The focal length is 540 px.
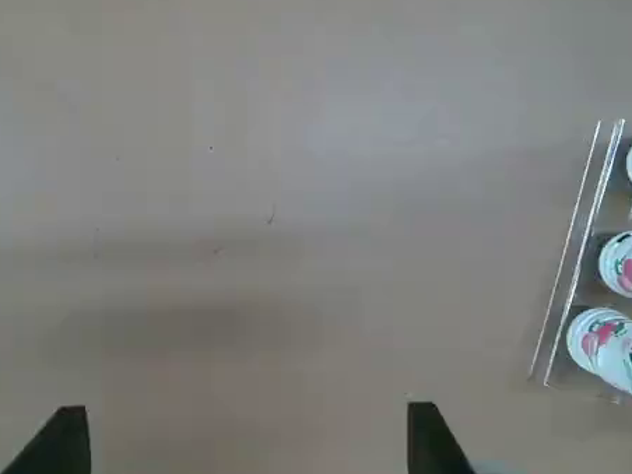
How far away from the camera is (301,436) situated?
0.614 metres

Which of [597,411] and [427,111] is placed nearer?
[427,111]

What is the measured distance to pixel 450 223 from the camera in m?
0.592

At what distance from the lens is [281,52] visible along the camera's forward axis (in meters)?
0.565

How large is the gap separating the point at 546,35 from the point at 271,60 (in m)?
0.289

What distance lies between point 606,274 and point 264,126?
0.390m

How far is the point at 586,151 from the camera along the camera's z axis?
23.13 inches

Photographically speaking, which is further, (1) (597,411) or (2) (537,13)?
(1) (597,411)

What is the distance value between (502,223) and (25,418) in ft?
1.885

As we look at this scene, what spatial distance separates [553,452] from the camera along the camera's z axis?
62.5cm

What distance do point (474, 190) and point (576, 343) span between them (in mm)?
190

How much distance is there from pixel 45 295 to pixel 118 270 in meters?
0.088

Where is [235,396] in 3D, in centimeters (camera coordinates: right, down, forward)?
(-9.0, 17.8, 60.6)

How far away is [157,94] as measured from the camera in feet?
1.854

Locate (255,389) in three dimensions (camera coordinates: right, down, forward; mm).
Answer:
(-68, 169, 606)

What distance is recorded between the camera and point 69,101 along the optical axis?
56.2 cm

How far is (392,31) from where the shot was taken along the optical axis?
0.566m

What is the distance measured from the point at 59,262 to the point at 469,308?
0.453 m

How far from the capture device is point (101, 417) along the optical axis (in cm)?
60.4

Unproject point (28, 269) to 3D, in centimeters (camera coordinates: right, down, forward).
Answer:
(-31.9, 3.6, 58.2)
